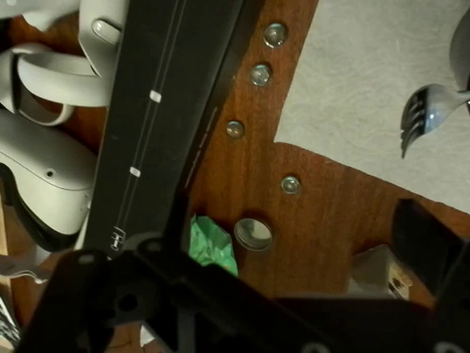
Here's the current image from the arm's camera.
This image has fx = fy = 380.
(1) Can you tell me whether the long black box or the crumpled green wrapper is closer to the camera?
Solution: long black box
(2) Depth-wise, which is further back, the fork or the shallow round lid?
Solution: shallow round lid
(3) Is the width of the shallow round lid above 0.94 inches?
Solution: yes
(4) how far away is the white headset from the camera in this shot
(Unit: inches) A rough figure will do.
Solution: 15
